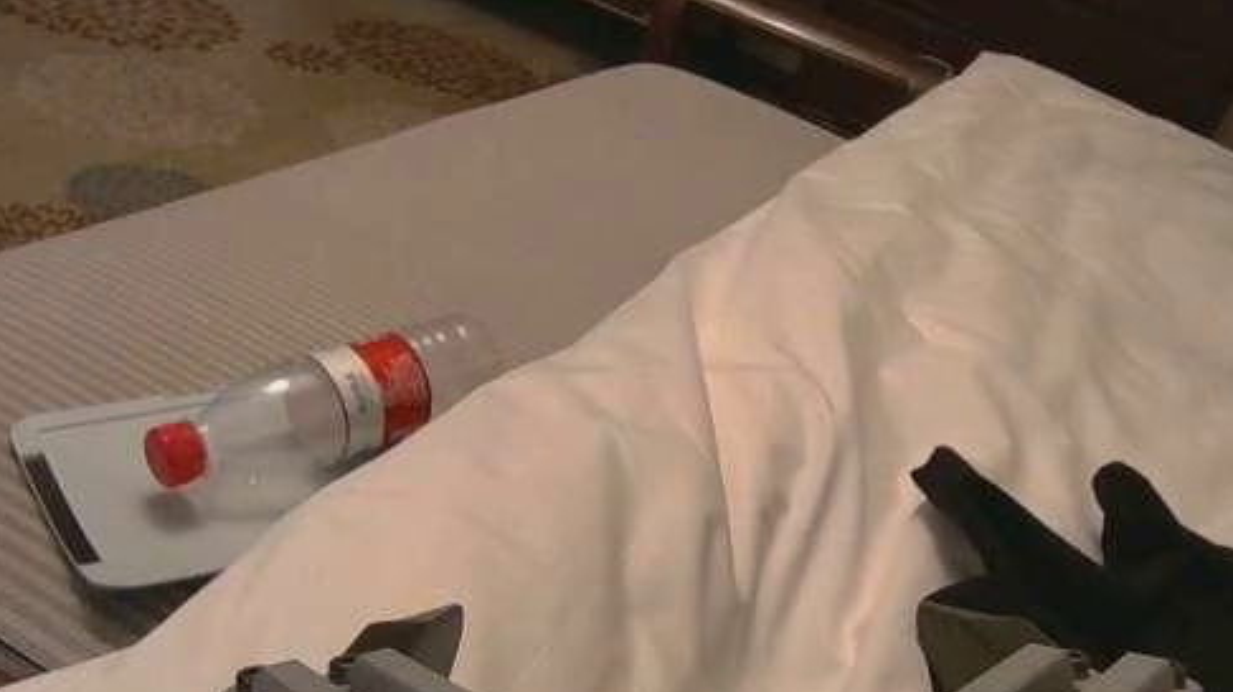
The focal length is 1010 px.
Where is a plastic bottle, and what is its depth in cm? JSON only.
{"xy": [282, 427], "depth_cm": 53.7}
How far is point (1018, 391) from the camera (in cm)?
51.5
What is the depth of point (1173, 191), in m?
1.014
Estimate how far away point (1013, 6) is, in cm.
261.6
